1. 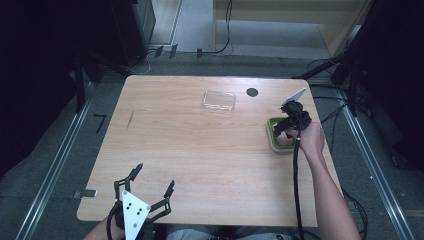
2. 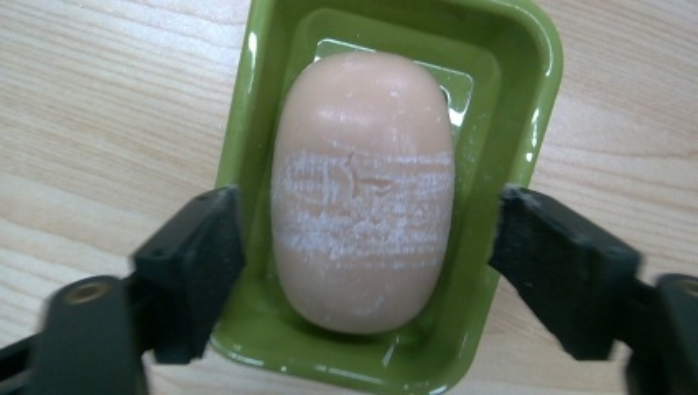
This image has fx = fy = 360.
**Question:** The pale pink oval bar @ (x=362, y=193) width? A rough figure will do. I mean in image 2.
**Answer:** Somewhere near 4 cm.

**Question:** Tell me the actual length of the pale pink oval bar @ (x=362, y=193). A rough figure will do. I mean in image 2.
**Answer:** 7 cm or so.

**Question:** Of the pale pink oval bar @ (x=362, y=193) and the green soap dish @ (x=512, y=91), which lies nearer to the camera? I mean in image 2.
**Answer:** It's the pale pink oval bar.

